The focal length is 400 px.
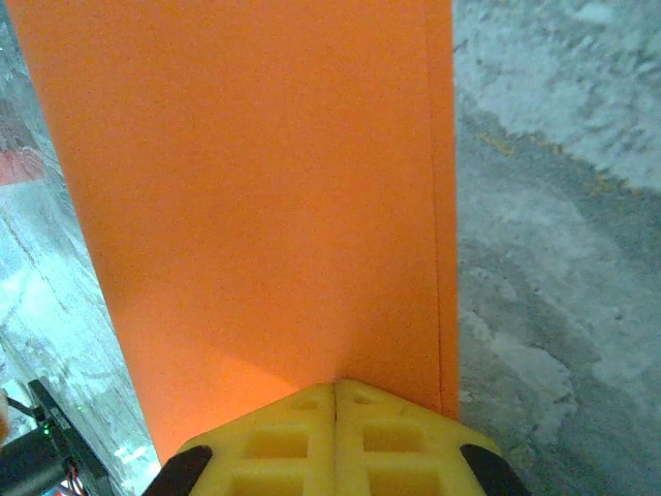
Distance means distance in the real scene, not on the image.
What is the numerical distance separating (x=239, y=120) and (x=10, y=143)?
214 millimetres

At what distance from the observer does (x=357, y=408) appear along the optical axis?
0.08m

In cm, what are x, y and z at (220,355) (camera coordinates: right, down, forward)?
(-3.4, 3.3, 12.3)

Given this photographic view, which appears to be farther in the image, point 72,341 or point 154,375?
point 72,341

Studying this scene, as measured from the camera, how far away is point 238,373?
4.69 inches

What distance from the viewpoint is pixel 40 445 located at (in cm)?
40.1

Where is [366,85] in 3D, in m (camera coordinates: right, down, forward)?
(0.005, -0.025, 0.063)

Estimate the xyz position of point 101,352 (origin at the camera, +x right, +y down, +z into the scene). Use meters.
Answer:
(-0.135, 0.061, 0.234)

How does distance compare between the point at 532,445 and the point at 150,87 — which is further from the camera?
the point at 150,87

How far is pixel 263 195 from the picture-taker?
86 mm

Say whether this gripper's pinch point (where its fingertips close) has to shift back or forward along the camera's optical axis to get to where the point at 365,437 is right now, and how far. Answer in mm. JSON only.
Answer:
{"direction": "back", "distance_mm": 23}

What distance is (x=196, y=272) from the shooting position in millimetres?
116

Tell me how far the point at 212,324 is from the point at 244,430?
0.06 meters

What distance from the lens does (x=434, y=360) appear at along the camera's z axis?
0.237ft

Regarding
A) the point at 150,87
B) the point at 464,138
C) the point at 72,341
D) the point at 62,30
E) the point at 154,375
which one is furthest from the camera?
the point at 72,341

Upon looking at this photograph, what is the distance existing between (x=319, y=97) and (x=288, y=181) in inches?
0.71

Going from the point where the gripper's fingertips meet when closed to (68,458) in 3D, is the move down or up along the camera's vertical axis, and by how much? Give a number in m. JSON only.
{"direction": "down", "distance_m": 0.178}

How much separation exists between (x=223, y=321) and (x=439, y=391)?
6.5 cm

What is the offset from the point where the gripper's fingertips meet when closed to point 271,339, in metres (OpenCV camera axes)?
(-0.016, -0.012, 0.009)

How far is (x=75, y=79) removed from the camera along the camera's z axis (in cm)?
13.2

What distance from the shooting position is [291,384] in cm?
10.4

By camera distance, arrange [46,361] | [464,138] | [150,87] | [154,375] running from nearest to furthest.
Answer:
[464,138] → [150,87] → [154,375] → [46,361]

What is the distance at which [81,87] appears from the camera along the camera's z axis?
0.13 m

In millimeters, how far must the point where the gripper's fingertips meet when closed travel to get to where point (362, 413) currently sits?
20

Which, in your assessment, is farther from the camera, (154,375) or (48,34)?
(154,375)

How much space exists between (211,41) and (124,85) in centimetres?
4.4

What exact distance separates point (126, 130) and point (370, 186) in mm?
86
